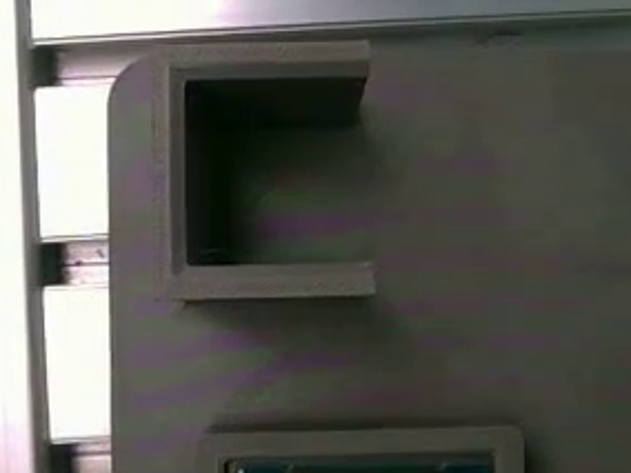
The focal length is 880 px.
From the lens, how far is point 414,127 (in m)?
0.17

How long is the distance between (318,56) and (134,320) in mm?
66

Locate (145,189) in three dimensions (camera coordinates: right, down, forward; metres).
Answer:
(-0.033, -0.009, 0.170)

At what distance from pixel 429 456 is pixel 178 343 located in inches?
2.03

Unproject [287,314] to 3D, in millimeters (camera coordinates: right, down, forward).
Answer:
(-5, 15, 169)

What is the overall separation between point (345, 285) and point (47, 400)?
7.6cm

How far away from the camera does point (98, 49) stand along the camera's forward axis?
179 mm

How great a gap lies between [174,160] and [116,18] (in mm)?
60

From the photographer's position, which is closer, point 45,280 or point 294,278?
point 294,278

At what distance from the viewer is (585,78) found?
173mm

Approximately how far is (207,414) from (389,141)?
6.3cm

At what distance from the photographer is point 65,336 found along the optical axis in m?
0.17

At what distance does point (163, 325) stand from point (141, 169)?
0.03 m

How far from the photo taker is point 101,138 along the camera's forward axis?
176 mm

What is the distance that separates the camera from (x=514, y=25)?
18.0cm

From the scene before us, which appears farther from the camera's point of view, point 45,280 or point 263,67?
point 45,280

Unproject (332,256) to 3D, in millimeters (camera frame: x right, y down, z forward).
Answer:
(3, 4, 170)

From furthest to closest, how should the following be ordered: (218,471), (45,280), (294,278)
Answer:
(45,280) > (218,471) > (294,278)

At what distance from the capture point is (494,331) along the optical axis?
0.556 feet

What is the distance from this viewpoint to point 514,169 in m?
0.17

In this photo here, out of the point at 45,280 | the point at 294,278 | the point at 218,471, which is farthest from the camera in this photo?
the point at 45,280

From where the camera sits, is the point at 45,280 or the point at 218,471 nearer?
the point at 218,471

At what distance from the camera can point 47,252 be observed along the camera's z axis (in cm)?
17.7
